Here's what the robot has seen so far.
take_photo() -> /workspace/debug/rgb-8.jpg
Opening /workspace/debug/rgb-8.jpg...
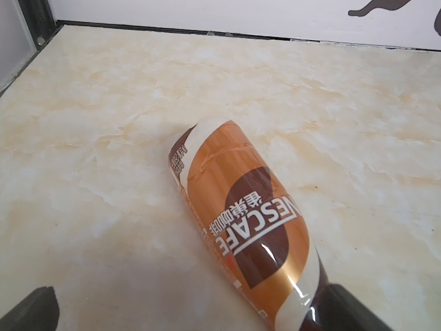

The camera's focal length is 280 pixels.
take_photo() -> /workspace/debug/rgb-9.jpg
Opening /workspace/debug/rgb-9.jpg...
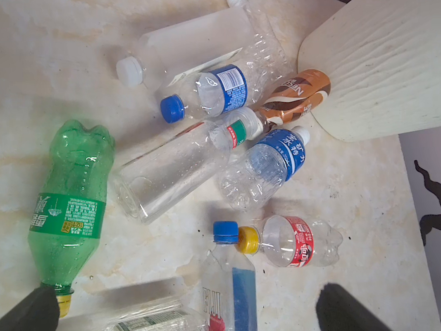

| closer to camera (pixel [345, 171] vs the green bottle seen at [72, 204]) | the green bottle seen at [72, 204] |
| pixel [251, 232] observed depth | 35 centimeters |
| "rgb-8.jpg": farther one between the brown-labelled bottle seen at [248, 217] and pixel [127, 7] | pixel [127, 7] |
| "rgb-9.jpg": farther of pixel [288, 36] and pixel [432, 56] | pixel [288, 36] |
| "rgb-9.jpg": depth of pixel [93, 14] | 32 centimeters |
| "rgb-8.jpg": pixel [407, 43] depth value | 43 centimeters |
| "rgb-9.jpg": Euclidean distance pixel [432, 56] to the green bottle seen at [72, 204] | 40 centimeters |
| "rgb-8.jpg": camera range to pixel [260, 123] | 28 centimeters |
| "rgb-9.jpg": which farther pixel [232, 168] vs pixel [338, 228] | pixel [338, 228] |
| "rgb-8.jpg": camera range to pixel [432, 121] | 31 centimeters |
